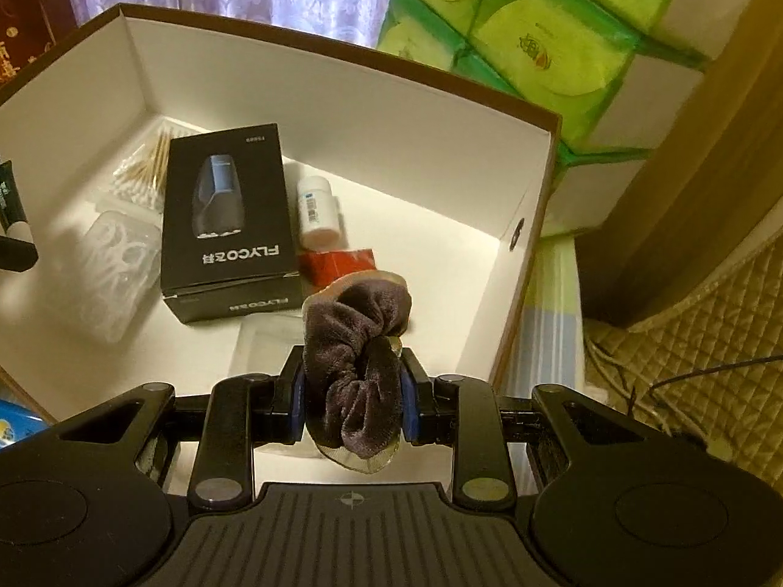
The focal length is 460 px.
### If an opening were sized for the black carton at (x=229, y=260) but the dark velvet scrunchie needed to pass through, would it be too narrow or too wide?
Too wide.

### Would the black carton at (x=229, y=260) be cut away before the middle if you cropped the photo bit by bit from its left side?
Yes.

